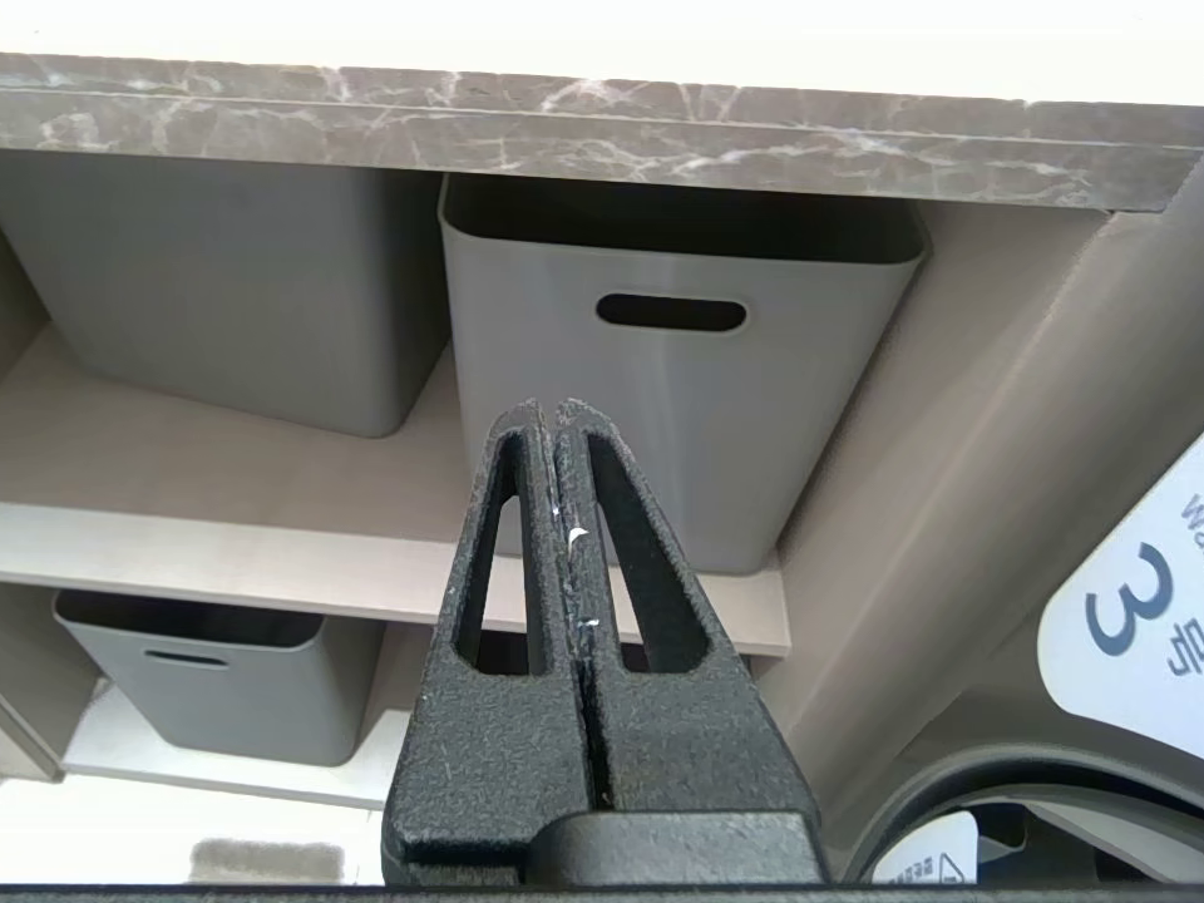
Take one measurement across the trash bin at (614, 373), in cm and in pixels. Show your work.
Real span: about 23.4 cm
Edges: (456, 364), (852, 388)
Span in pixels = sqrt((852 - 456)^2 + (388 - 364)^2) = 397 px
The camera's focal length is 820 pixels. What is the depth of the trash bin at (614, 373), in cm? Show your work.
Distance from the camera = focal length * real span / span in pixels = 820 * 23.4 / 397 = 48.3 cm
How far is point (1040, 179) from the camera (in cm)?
27.4
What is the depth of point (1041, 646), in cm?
30.9
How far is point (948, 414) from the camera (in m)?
0.392
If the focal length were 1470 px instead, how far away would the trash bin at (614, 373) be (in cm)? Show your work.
Distance from the camera = focal length * real span / span in pixels = 1470 * 23.4 / 397 = 86.6 cm
